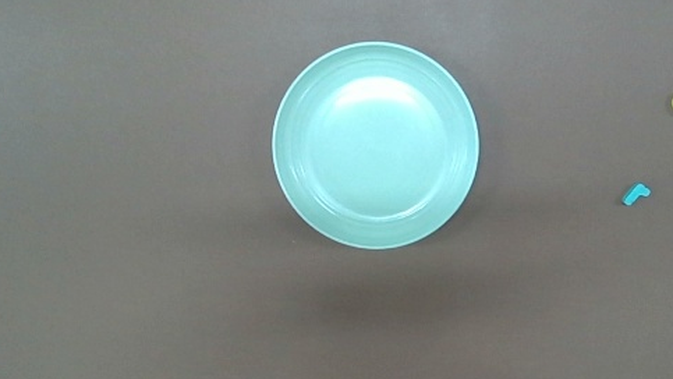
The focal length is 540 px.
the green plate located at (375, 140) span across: 197 mm
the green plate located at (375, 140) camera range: 535 mm
